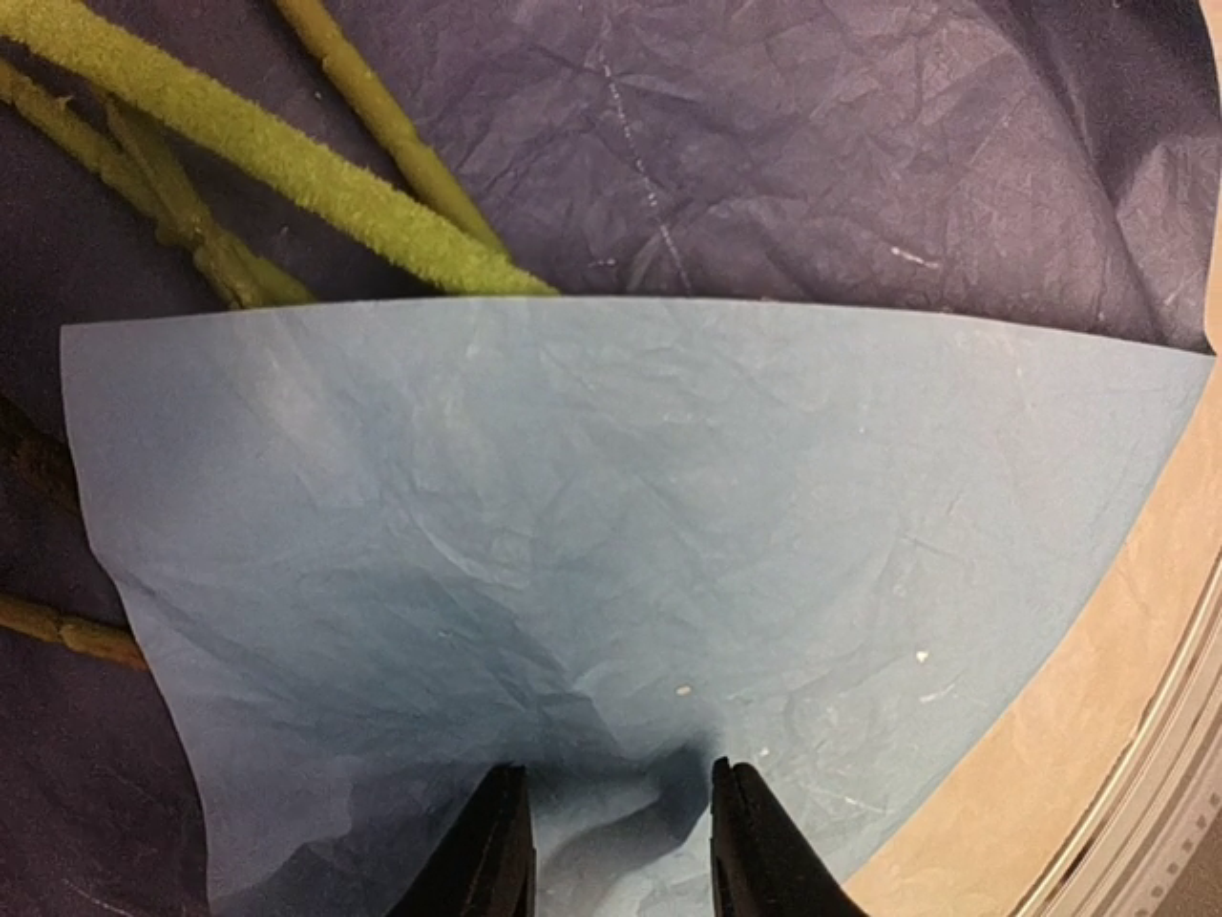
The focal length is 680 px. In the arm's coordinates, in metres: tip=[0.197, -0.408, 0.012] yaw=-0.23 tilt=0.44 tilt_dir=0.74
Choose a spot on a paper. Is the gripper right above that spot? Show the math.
Paper: pixel (600, 543)
Where the gripper would land: (620, 793)
Gap right in the image ≈ -0.002 m
Gap up in the image ≈ 0.041 m
Image right, in the arm's axes = (cos(yaw), sin(yaw)) = (cos(-0.23), sin(-0.23)) = (0.974, -0.228)
Image up, in the arm's axes = (-sin(yaw), cos(yaw)) = (0.228, 0.974)
Move = gap right * image right + gap up * image up = -0.002 * (0.974, -0.228) + 0.041 * (0.228, 0.974) = (0.007, 0.040) m
Target = tip + move = (0.197, -0.408) + (0.007, 0.040) = (0.204, -0.368) m
Distance to move = sqrt(0.007^2 + 0.040^2) = 0.041 m
Lined up (within 0.02 m)? 0.041 >= 0.02, so no
